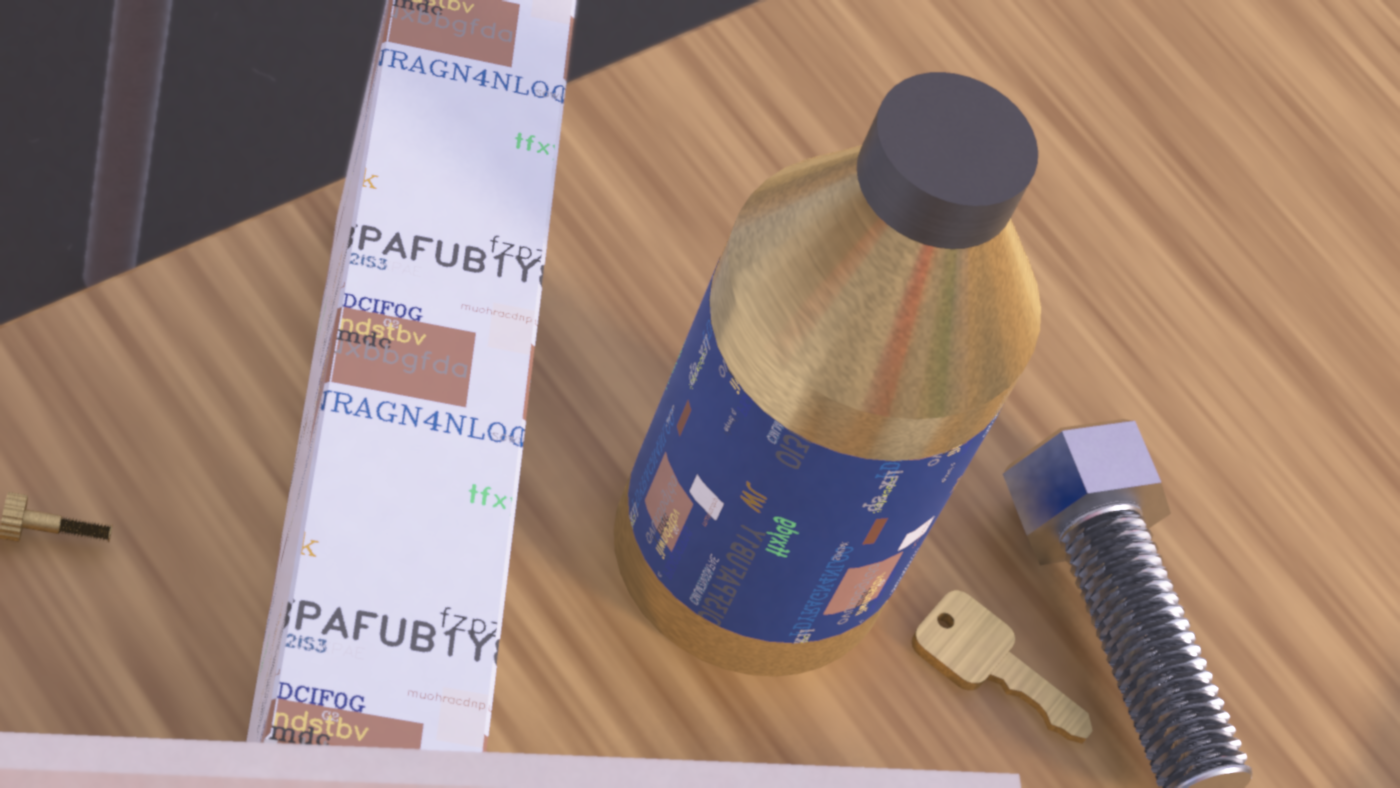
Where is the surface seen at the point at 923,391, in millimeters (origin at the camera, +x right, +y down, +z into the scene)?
(41, 0, 535)

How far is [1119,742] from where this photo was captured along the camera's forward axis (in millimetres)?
630

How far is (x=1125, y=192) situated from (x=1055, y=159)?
0.019 metres

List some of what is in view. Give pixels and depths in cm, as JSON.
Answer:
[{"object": "bolt", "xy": [44, 522], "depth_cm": 59.0}, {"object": "bottle", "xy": [835, 383], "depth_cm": 53.4}]

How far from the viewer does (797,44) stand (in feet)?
2.362

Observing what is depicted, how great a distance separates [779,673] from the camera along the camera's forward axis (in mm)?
618

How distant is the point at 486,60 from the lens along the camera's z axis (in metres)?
0.576

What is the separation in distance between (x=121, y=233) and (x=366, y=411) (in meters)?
1.123

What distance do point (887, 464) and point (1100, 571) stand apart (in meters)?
0.097

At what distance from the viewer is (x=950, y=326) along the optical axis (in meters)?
0.531

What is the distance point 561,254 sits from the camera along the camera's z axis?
26.25 inches

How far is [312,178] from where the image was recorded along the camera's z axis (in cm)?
174.3

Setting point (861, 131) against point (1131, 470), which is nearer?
point (1131, 470)

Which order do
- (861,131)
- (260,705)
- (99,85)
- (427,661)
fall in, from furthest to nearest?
1. (99,85)
2. (861,131)
3. (260,705)
4. (427,661)

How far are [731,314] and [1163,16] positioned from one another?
0.832 ft

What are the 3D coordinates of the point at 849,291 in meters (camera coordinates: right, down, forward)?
(0.027, -0.019, 0.528)

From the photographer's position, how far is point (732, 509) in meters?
0.574

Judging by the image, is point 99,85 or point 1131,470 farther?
point 99,85
